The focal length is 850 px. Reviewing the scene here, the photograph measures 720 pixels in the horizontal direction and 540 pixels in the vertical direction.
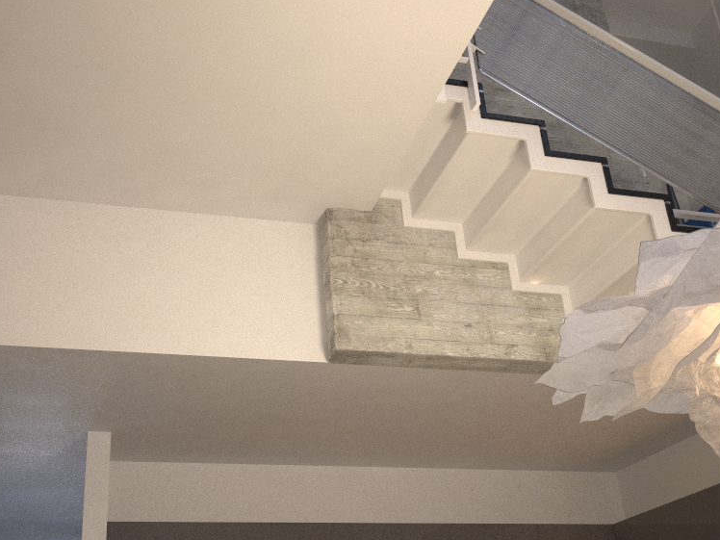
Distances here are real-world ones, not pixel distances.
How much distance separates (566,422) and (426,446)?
0.94 m

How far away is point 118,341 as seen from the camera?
4049 millimetres

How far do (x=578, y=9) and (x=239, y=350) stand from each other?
3.43 metres

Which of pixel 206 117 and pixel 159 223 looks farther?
pixel 159 223

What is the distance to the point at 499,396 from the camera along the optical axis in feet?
16.3

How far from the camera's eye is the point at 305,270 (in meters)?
4.56

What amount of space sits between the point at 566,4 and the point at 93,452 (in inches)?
166

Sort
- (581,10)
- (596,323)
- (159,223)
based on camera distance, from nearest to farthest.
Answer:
1. (596,323)
2. (159,223)
3. (581,10)

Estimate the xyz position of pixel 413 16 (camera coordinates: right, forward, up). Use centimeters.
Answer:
(20, 344, 98)

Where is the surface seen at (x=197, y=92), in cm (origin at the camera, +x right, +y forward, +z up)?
(-70, 371, 76)

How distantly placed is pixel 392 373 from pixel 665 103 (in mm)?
1905

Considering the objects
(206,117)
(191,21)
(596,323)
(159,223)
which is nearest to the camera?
(596,323)

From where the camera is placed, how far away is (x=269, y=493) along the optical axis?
5813 millimetres

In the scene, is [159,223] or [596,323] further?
[159,223]

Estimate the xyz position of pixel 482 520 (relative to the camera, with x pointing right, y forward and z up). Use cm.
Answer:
(91, 620, -184)

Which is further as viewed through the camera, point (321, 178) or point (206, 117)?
point (321, 178)

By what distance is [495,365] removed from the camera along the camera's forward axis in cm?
451

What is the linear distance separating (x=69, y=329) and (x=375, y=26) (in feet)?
6.48

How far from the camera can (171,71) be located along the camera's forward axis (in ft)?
11.8

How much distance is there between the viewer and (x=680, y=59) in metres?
6.52

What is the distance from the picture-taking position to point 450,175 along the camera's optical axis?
435 cm

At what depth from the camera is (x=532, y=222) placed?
14.7 feet

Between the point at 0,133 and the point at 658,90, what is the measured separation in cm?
315
